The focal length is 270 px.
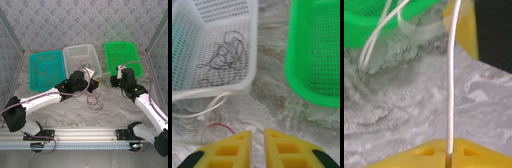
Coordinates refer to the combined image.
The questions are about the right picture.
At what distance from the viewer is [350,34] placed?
0.32 m

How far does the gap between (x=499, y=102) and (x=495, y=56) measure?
284 mm

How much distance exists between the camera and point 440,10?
0.48 m

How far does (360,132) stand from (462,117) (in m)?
0.14

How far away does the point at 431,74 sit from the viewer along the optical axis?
15.78 inches

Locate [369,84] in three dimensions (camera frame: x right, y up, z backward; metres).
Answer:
(-0.074, 0.000, -0.357)

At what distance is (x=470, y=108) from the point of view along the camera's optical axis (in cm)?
39.7

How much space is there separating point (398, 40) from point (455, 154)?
34.6cm

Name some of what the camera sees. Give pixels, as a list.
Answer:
- whitish cable [450, 78]

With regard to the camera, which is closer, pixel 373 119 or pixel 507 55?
pixel 507 55

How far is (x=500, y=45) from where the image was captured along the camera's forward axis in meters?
0.15

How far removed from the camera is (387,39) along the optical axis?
0.40 m

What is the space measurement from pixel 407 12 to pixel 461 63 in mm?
155

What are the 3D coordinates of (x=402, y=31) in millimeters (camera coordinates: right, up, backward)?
(-40, 82, -419)

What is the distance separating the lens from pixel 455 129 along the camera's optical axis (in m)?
0.37

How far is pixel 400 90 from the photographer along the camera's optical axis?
0.37 metres

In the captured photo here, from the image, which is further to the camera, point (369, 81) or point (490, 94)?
point (490, 94)

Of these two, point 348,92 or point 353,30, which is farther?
point 348,92
